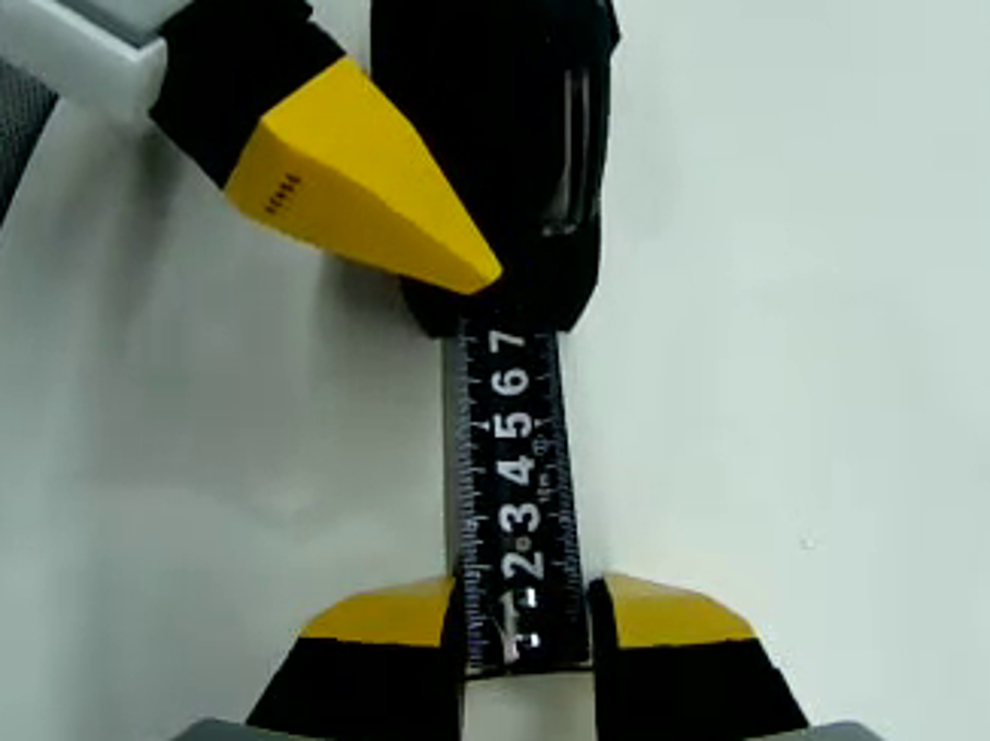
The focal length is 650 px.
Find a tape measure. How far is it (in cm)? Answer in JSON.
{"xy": [514, 532], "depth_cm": 11.8}
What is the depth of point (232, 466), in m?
0.14
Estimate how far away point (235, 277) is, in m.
0.17
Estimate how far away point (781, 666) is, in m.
0.11
